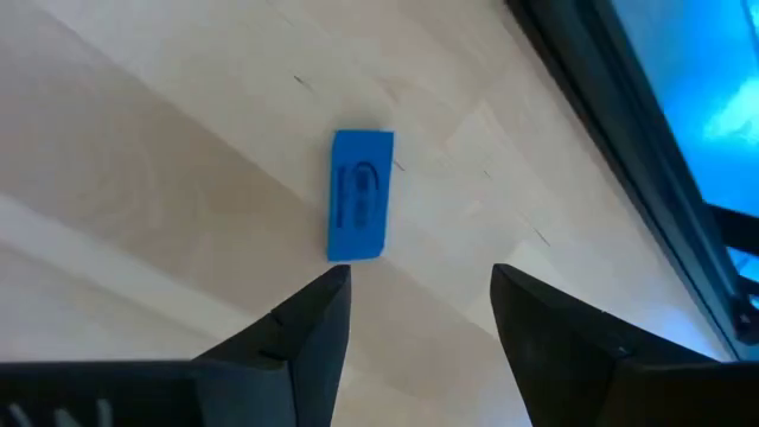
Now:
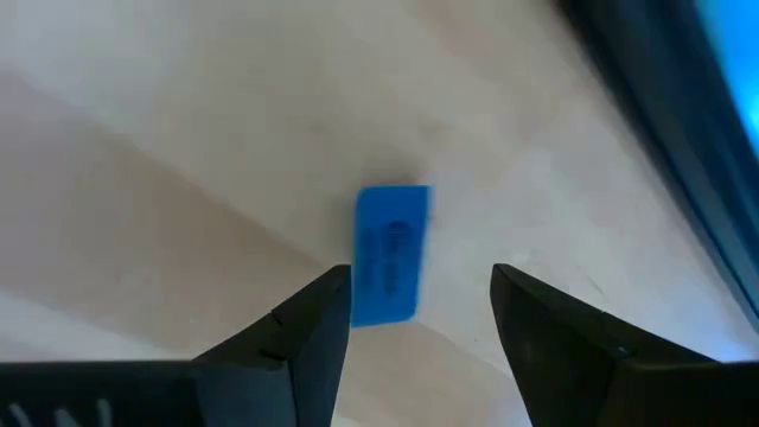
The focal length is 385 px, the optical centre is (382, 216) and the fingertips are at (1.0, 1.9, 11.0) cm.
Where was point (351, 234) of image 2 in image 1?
[327, 171]
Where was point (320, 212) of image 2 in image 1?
[301, 151]
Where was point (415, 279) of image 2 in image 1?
[384, 218]
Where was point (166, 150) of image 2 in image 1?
[172, 90]
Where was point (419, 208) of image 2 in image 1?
[385, 152]
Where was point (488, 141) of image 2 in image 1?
[442, 98]
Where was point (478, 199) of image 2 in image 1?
[435, 149]
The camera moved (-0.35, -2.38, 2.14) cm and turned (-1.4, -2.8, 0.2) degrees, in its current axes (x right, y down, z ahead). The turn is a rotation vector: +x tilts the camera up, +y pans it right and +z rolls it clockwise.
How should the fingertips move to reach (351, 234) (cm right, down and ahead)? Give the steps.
Match in image 1: (327, 171)
Lens distortion: small
Without the rotation = (327, 171) rotated by (1.4, 2.8, -0.2) degrees = (346, 162)
Shift in y = 162 - 234 = -72 px
Pixels from centre = 162 - 216 = -54 px
Depth = (focal length · move down - pixels from centre · move ahead) / shift = (385 · (-2.38) - (-54) · 2.14) / (-72) = (-916.3 - (-115.56)) / (-72) = -800.74 / (-72) = 11.1 cm
Right of the camera = (x - centre x) · depth / focal length = (351 - 382) · 11.1 / 385 = -0.9 cm
Down from the camera = (y - centre y) · depth / focal length = (234 - 216) · 11.1 / 385 = 0.5 cm
Offset = (right, down, depth) - fingertips = (-0.9, 0.5, 11.1) - (1.0, 1.9, 11.0) = (-1.9, -1.4, 0.1) cm
Between the fingers? maybe
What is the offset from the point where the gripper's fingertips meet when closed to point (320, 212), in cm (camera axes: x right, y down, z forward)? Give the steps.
Match in image 1: (301, 151)
Lens distortion: small
Without the rotation = (301, 151) rotated by (1.4, 2.8, -0.2) degrees = (320, 142)
Shift in y = 142 - 212 = -70 px
Pixels from centre = 142 - 216 = -74 px
Depth = (focal length · move down - pixels from centre · move ahead) / shift = (385 · (-2.38) - (-74) · 2.14) / (-70) = (-916.3 - (-158.36)) / (-70) = -757.94 / (-70) = 10.8 cm
Right of the camera = (x - centre x) · depth / focal length = (320 - 382) · 10.8 / 385 = -1.7 cm
Down from the camera = (y - centre y) · depth / focal length = (212 - 216) · 10.8 / 385 = -0.1 cm
Offset = (right, down, depth) - fingertips = (-1.7, -0.1, 10.8) - (1.0, 1.9, 11.0) = (-2.7, -2.0, -0.2) cm
Between the fingers? no
